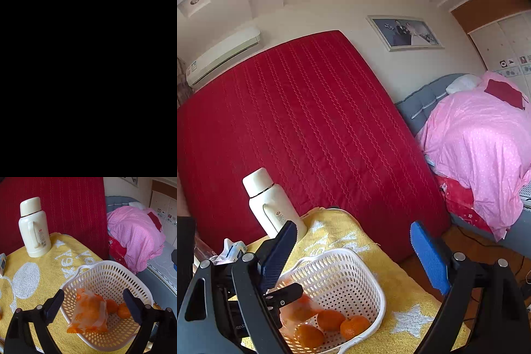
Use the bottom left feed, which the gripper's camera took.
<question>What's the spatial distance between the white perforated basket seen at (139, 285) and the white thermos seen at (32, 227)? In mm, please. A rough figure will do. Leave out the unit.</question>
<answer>341</answer>
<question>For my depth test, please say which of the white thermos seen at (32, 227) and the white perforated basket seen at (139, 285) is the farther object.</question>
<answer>white thermos</answer>
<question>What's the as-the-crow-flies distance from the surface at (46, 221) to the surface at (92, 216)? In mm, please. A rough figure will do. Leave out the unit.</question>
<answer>755</answer>
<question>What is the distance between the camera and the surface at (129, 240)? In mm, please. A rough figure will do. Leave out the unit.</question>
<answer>905</answer>
